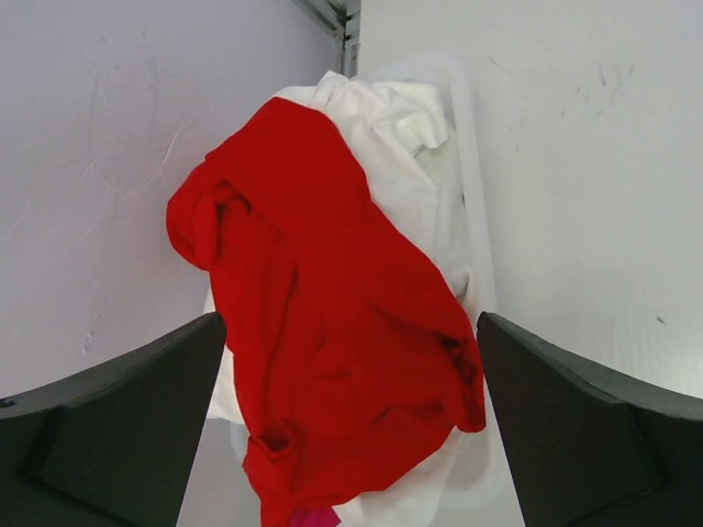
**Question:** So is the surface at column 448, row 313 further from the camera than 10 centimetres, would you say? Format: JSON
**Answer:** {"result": true}

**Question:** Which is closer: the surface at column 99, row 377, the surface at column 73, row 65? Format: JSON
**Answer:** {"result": "surface at column 99, row 377"}

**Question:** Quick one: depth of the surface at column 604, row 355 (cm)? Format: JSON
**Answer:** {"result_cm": 33.3}

